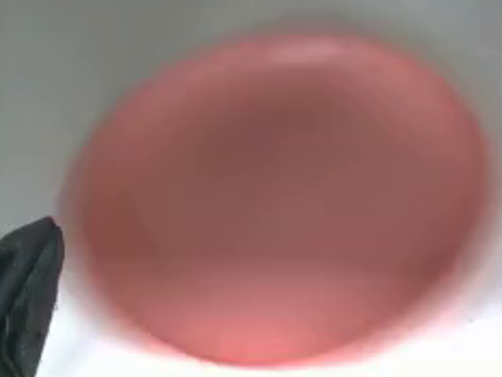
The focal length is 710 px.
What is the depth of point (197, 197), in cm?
29.1
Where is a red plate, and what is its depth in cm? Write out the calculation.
Location: (279, 194)
Edges: (63, 201), (492, 201)
Size in pixels = 492 - 63 = 429 px
Physical size ≈ 17.7 cm
Depth = focal length * physical size / size in pixels = 710 * 17.7 / 429 = 29.3 cm
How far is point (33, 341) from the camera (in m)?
0.11
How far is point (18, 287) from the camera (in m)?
0.10
